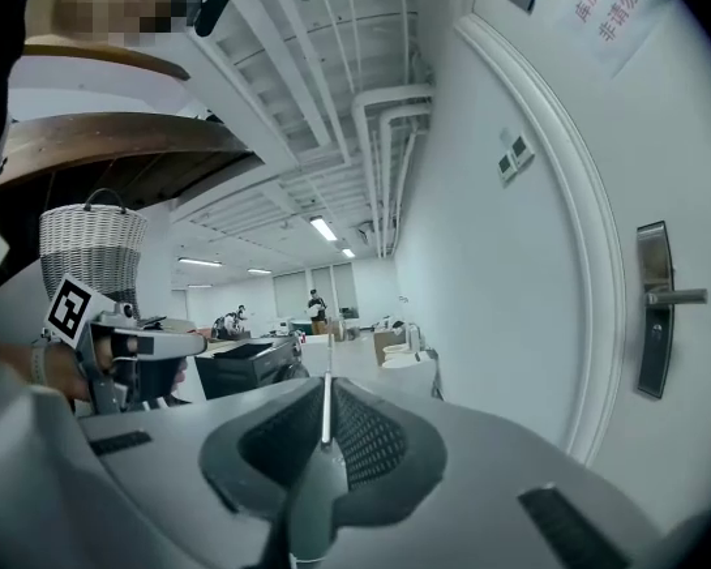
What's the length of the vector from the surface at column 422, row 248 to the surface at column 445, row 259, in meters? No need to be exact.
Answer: 0.8 metres.
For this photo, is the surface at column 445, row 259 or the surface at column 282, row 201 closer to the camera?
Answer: The surface at column 445, row 259.
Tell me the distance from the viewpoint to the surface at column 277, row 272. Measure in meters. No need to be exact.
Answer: 4.3 metres.
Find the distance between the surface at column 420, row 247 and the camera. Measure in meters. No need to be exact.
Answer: 2.5 metres.
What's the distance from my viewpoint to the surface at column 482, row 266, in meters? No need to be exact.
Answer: 1.0 metres.
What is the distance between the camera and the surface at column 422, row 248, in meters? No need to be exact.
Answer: 2.4 metres.
